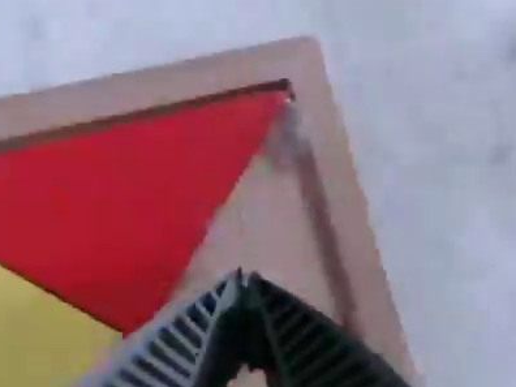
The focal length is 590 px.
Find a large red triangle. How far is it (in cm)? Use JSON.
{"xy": [98, 200], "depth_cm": 13.8}
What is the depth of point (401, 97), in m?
0.16
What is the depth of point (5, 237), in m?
0.14
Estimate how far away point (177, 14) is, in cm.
15.1
